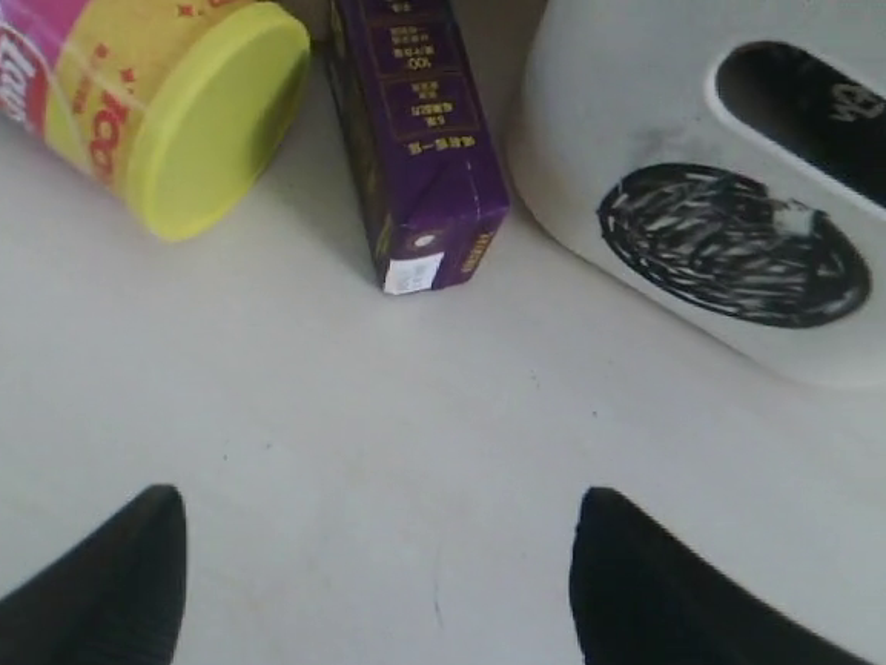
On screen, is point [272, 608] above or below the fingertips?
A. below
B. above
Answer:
A. below
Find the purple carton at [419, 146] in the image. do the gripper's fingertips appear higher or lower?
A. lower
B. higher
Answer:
A. lower
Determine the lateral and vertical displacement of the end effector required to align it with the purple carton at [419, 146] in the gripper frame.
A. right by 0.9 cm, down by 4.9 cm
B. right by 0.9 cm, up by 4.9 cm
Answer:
B. right by 0.9 cm, up by 4.9 cm
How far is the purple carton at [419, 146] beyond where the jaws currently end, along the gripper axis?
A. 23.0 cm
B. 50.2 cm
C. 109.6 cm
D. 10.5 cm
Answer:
D. 10.5 cm
